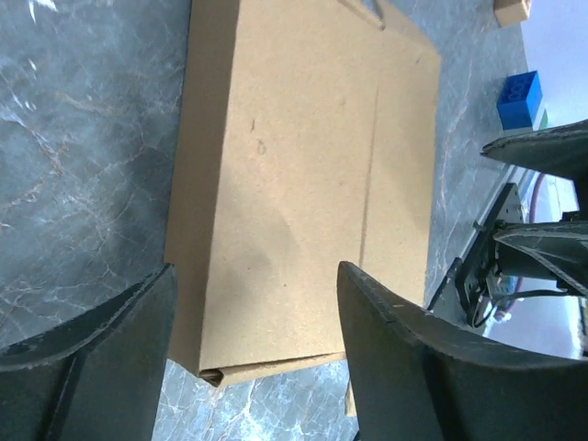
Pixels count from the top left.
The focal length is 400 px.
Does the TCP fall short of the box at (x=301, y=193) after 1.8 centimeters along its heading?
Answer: yes
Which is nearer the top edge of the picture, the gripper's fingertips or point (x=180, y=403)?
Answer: the gripper's fingertips
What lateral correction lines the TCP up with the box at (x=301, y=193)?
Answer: right: 2.0 centimeters
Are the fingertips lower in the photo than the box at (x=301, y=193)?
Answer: yes
